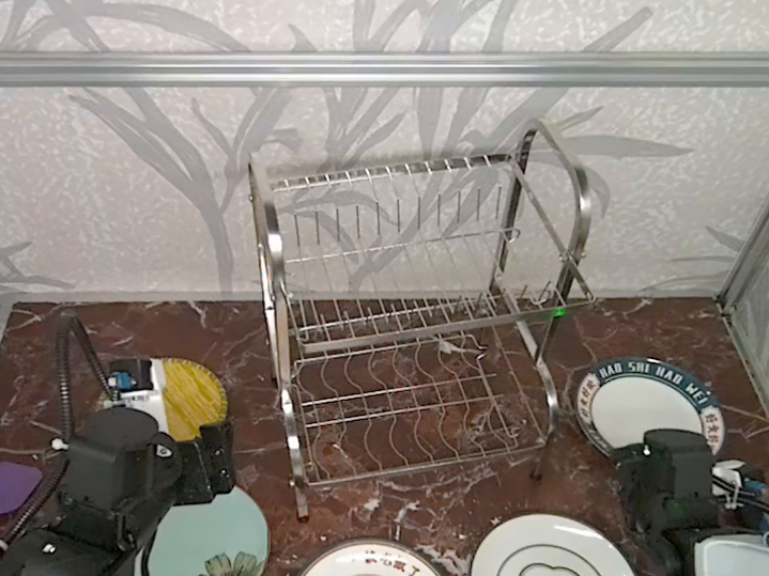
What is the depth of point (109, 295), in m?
1.275
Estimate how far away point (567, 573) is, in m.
0.943
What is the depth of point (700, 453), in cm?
74.1
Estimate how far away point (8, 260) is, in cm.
122.1
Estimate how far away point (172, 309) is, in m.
1.238
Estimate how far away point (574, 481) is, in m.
1.034
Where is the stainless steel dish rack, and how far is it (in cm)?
(410, 328), 76.2 cm
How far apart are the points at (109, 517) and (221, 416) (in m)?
0.476
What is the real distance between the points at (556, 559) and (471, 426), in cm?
21.6
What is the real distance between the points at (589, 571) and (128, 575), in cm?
58.1
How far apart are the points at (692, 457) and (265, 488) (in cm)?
51.9
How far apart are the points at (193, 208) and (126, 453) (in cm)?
63.7
